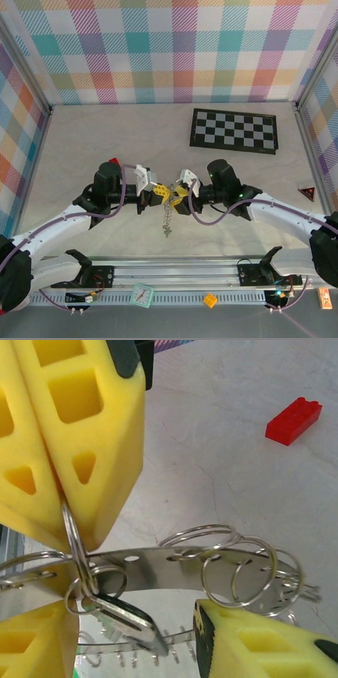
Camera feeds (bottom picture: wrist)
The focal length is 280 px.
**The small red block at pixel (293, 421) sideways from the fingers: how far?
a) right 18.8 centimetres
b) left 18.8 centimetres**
a) right 18.8 centimetres

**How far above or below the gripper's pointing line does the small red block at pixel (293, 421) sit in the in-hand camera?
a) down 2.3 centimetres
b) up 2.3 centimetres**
b) up 2.3 centimetres

